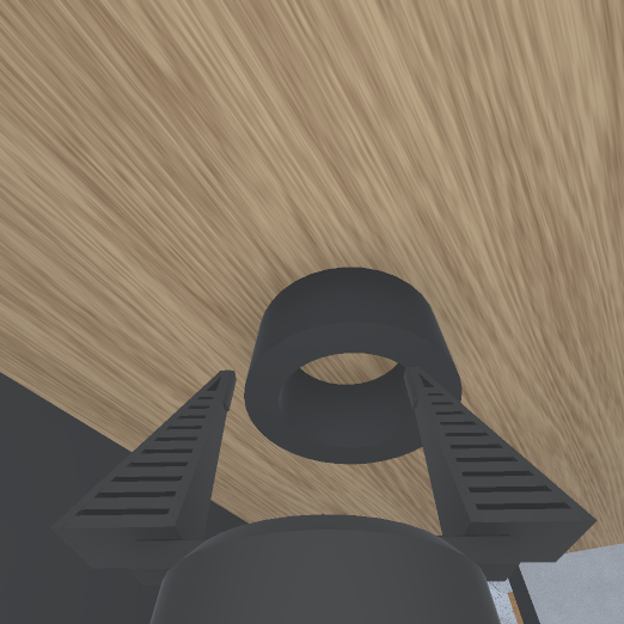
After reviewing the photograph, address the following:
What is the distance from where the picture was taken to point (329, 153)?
0.504ft

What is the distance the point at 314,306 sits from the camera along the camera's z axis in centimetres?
16.5

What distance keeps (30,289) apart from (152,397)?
0.344 feet

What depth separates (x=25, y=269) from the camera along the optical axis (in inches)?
7.77

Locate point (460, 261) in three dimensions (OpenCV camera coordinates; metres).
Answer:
(0.080, -0.027, 0.183)

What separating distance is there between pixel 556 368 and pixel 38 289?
32.5 centimetres

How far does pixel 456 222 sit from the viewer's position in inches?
6.71

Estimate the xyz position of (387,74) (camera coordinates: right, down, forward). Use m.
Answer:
(0.030, -0.094, 0.135)

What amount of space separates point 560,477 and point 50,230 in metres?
0.42

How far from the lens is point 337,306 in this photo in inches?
6.31

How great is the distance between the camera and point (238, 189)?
0.17 metres

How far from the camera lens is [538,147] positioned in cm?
14.9

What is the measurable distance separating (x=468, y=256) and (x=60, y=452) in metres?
0.40

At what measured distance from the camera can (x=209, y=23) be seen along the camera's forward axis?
128 mm

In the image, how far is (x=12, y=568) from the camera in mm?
287

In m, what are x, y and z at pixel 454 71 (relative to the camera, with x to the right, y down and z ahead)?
(0.057, -0.095, 0.133)

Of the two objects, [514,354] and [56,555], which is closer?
[514,354]

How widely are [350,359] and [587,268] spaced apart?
14.1 centimetres

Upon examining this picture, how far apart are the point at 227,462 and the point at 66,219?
0.749 feet
